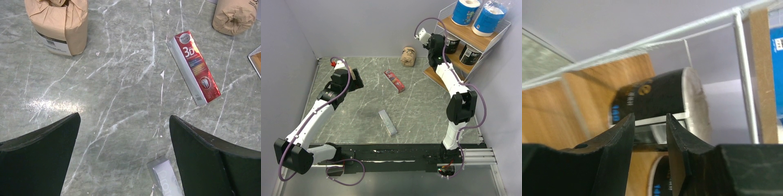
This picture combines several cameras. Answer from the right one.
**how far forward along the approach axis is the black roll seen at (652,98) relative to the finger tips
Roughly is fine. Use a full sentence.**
Projected onto the approach axis, the distance from the fingertips to the black roll seen at (652,98) comes to 3 cm.

